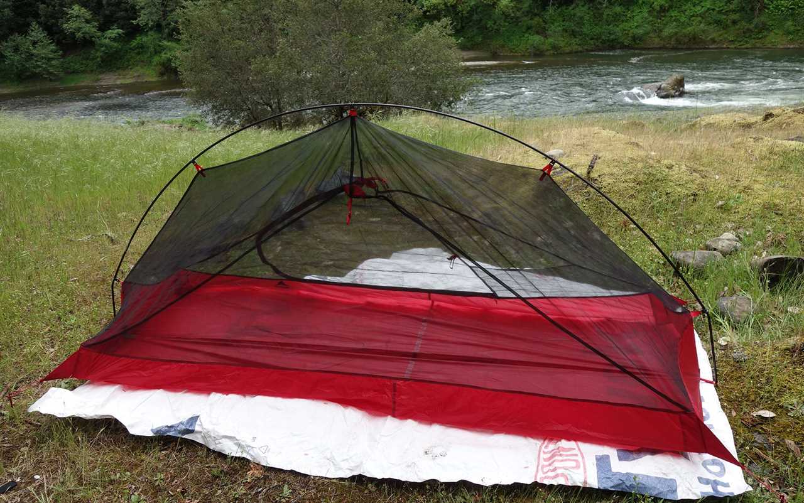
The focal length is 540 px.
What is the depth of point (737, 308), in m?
3.227
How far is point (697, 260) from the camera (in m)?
3.787
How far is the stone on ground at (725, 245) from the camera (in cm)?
401.2
